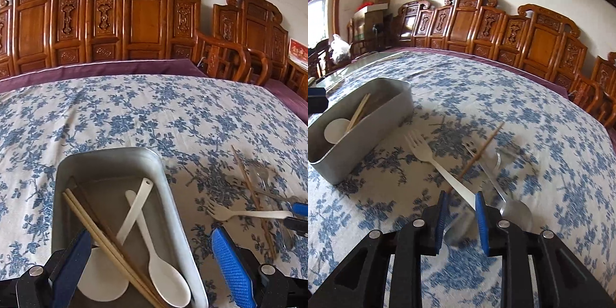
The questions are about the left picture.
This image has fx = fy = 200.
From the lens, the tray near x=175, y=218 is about 18 centimetres away.
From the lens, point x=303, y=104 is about 96 centimetres away.
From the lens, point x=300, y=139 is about 44 centimetres away.
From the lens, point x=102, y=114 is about 40 centimetres away.
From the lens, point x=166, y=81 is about 57 centimetres away.
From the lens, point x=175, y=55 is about 116 centimetres away.
